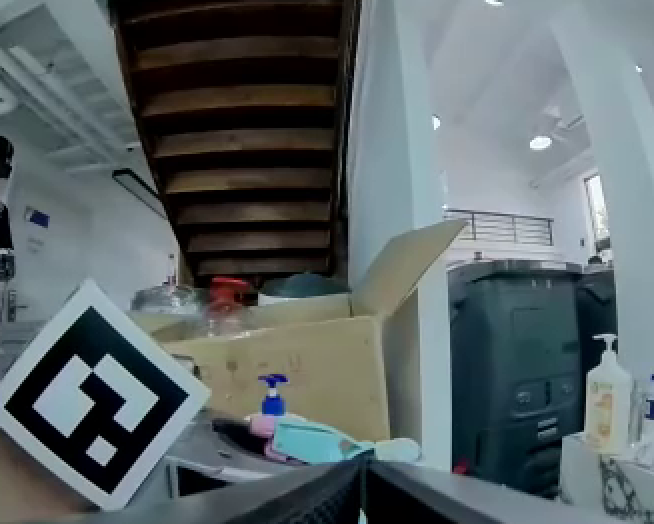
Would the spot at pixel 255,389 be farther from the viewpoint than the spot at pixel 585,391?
no
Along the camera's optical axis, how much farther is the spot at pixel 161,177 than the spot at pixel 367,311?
110.4 cm
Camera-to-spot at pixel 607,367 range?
47.7 cm
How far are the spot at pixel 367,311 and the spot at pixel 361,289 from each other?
24.1 cm
